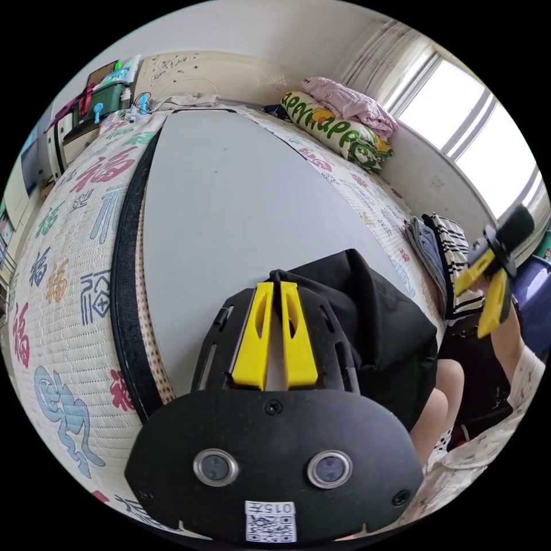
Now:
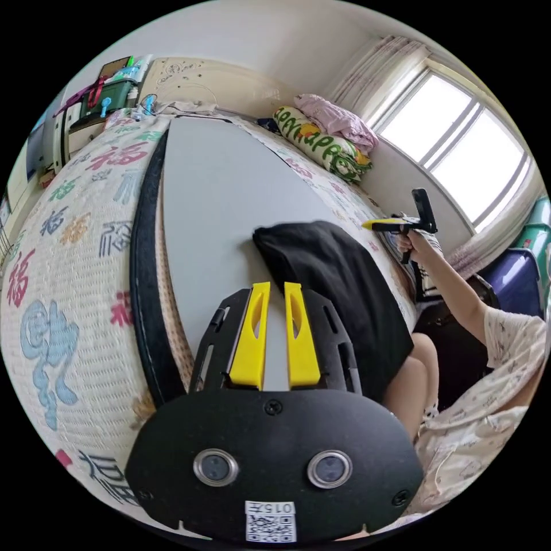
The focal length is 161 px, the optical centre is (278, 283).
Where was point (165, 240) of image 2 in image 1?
[148, 303]
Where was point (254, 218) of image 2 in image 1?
[265, 246]
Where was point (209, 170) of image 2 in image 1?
[204, 177]
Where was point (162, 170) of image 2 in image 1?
[146, 185]
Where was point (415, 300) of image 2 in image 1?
[444, 316]
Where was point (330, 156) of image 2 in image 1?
[348, 143]
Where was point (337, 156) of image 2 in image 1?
[355, 143]
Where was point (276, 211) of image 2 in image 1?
[293, 229]
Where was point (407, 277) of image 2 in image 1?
[438, 290]
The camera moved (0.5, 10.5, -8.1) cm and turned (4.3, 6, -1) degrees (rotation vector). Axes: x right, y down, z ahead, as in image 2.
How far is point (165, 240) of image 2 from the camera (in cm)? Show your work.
In image 1: (148, 303)
Lens distortion: too large to triangulate
Depth ≈ 22.8 cm
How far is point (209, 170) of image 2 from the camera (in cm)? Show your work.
In image 1: (204, 177)
Lens distortion: too large to triangulate
Depth ≈ 38.1 cm
